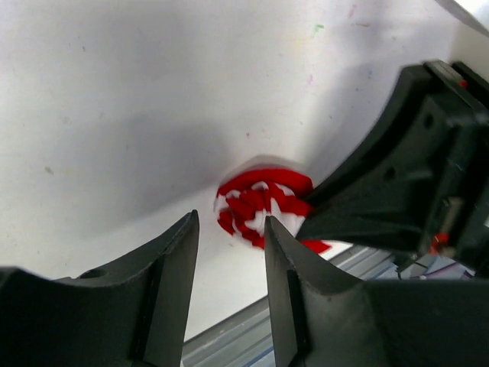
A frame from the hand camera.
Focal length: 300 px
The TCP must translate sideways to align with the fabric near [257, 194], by 1.4 centimetres right.
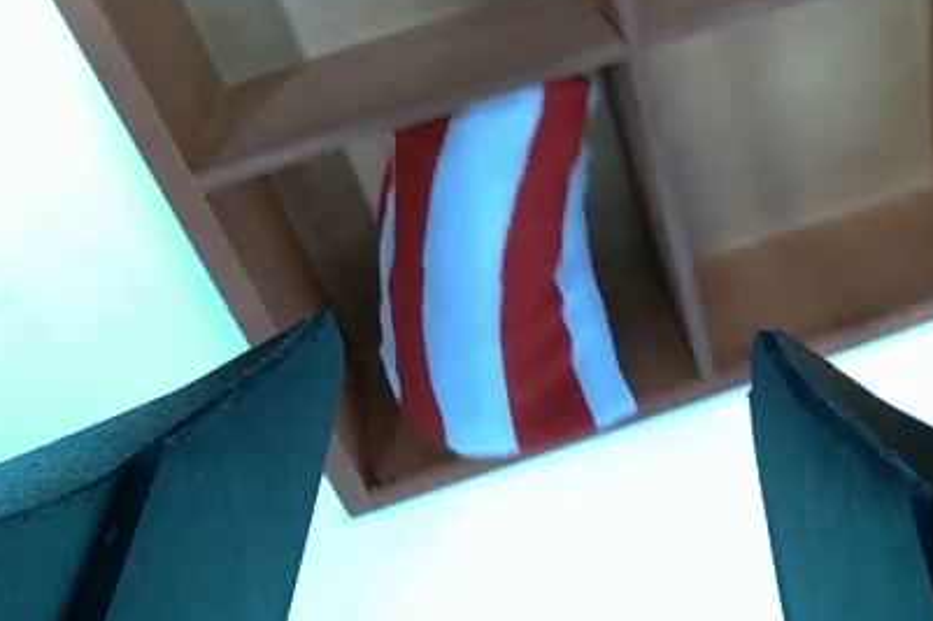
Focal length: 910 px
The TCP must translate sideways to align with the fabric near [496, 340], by 1.1 centimetres left.
